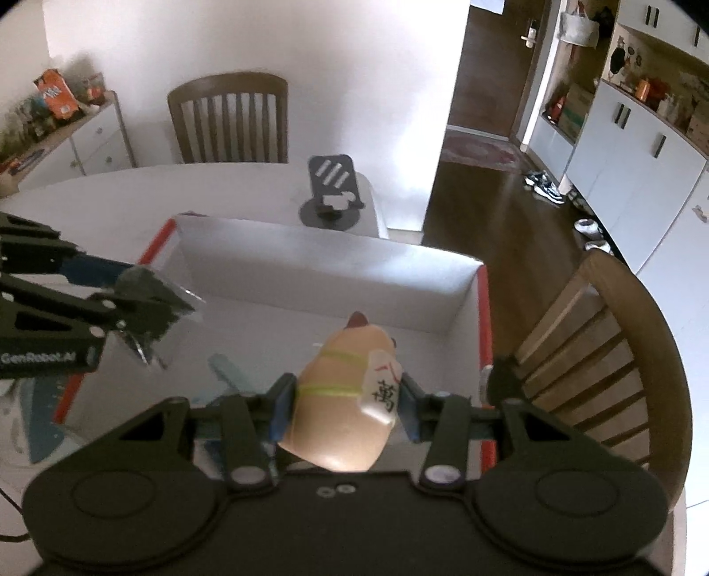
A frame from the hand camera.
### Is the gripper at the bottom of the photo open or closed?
It is closed around an object, with its jaws held apart by what it is gripping.

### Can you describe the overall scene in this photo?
A black gripper holds a rounded, tan object with Chinese characters on it over an open white box with red edges, which sits on a white table. A second gripper reaches in from the left, holding something in clear plastic. Wooden chairs stand around the table, with white cabinets, shoes on the floor and a brown door in the background.

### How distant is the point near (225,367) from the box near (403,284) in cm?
17.9 cm

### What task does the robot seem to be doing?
It seems to be moving items into or out of an open box on a table.

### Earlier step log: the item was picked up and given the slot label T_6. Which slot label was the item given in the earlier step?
The item was given the slot label T_6.

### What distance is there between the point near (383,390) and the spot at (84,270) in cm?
18.1 cm

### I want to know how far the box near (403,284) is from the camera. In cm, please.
28.6 cm

